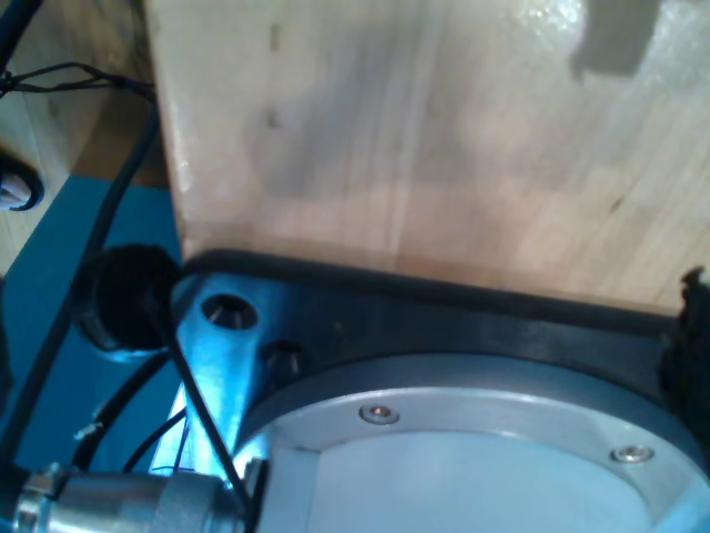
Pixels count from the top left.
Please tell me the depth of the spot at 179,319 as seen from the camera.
~14.1 centimeters

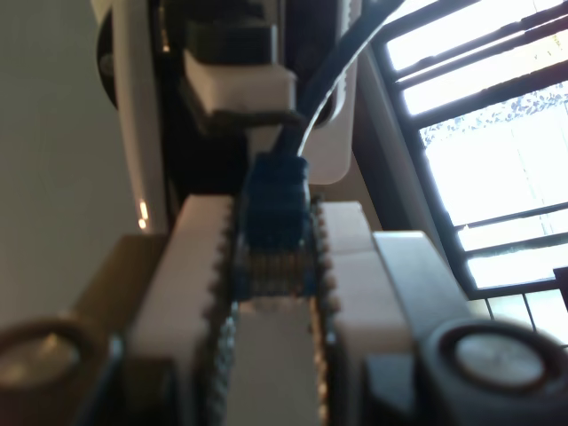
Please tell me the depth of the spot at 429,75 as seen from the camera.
~237.5 centimeters

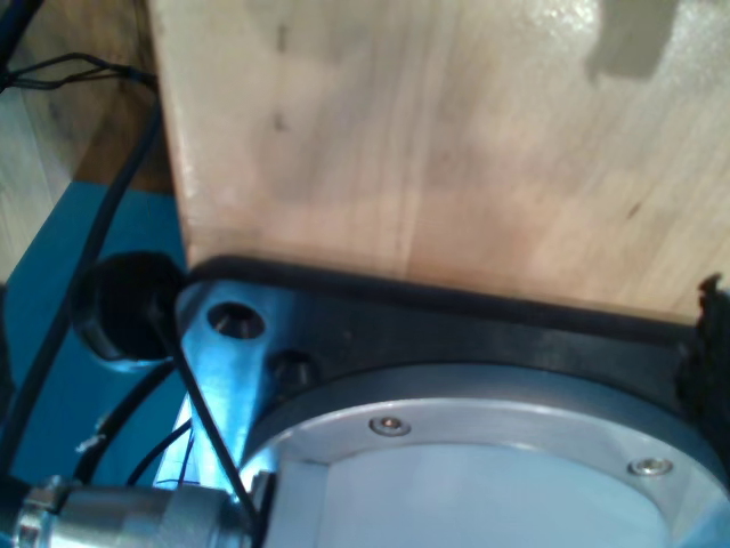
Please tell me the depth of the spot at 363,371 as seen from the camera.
~14.1 centimeters

